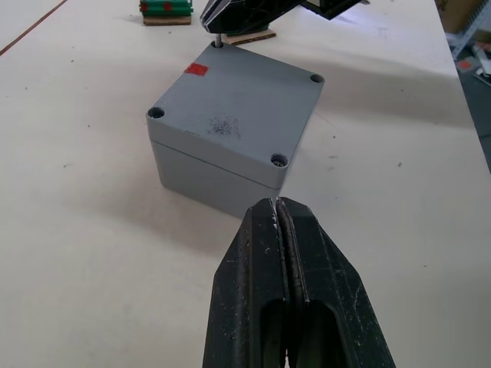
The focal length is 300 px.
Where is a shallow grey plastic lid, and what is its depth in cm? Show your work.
Position in the image: (239, 106)
Opposite edges: (174, 83), (301, 134)
Size in the image = sqrt((301 - 174)^2 + (134 - 83)^2) = 137 px
True size: about 7.0 cm
Distance = focal length * true size / size in the image = 300 * 7.0 / 137 = 15.3 cm
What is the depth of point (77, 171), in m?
0.187
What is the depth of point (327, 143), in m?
0.227
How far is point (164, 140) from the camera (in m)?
0.147
